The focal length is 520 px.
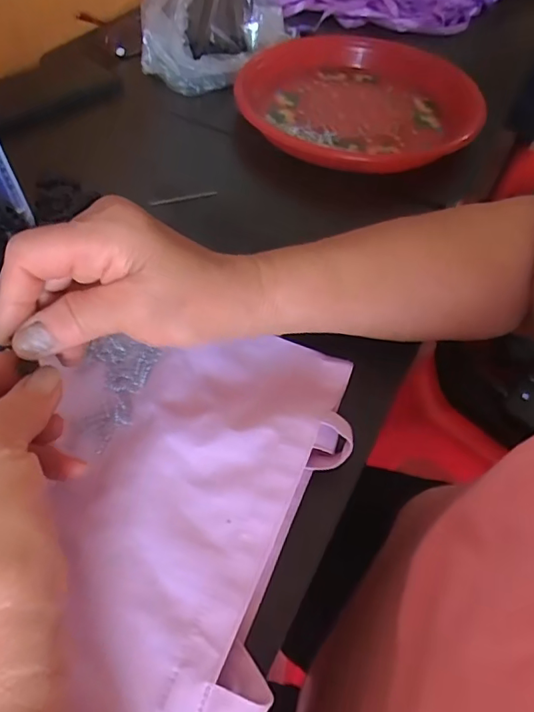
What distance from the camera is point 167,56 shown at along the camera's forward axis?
48.6cm

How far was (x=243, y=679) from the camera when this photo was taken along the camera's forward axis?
231mm

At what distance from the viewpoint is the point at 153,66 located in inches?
20.41

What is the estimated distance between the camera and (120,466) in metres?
0.275

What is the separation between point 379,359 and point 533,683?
18.2cm

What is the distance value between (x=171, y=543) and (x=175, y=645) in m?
0.042

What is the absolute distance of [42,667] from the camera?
0.174 m

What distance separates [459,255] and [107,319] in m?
0.207

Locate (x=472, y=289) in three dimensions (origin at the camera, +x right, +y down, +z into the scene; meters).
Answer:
(0.118, -0.039, 0.304)

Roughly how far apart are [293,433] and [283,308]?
0.068m

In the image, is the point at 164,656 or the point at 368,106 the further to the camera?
the point at 368,106

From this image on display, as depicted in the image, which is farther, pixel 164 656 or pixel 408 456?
pixel 408 456

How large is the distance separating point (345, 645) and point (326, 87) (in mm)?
519

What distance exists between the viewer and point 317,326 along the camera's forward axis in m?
0.298

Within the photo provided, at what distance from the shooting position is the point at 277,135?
0.449 m

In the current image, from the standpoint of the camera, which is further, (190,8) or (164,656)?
(190,8)

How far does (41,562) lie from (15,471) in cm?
3.3

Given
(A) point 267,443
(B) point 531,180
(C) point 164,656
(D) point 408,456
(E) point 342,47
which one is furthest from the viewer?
(B) point 531,180

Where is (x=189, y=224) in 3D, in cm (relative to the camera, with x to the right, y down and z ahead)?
(-6.5, -11.0, 42.4)

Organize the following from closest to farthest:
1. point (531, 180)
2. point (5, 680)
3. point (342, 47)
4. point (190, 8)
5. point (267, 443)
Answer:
1. point (5, 680)
2. point (267, 443)
3. point (190, 8)
4. point (342, 47)
5. point (531, 180)

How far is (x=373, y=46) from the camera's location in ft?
1.869

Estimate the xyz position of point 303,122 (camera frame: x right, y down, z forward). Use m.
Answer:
(0.035, -0.229, 0.497)

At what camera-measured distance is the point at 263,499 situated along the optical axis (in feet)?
0.866
